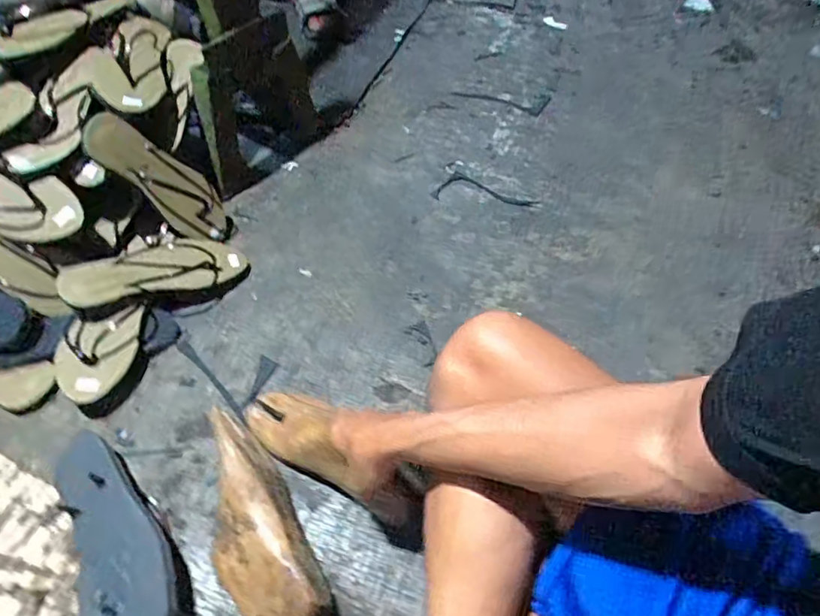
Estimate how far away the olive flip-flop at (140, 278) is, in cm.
78.0
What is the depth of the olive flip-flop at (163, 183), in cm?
80.8
